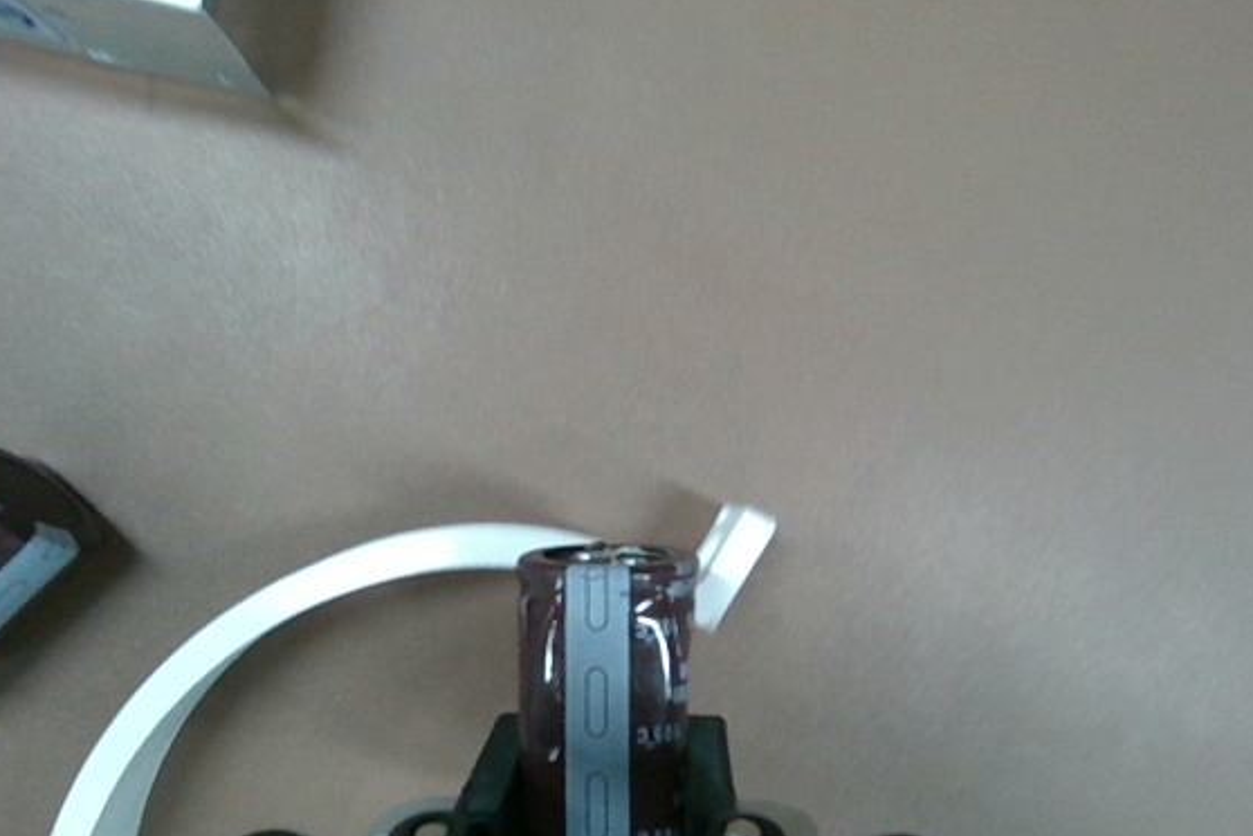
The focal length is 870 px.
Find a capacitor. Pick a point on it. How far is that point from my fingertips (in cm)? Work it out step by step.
Where the fingertips would meet: pixel (608, 797), depth ≈ 16.4 cm
Capacitor: pixel (607, 610), depth ≈ 12.9 cm
Ahead = object depth − fingertip depth = 12.9 − 16.4 = -3.5 cm
Right of the fingertips ≈ 0.2 cm
Down from the fingertips ≈ -4.1 cm
Distance = √(ahead² + right² + down²) = √((-3.5)² + 0.2² + (-4.1)²) = 5.4 cm
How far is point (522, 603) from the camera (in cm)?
13.7
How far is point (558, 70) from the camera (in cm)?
19.0
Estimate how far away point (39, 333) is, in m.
0.18
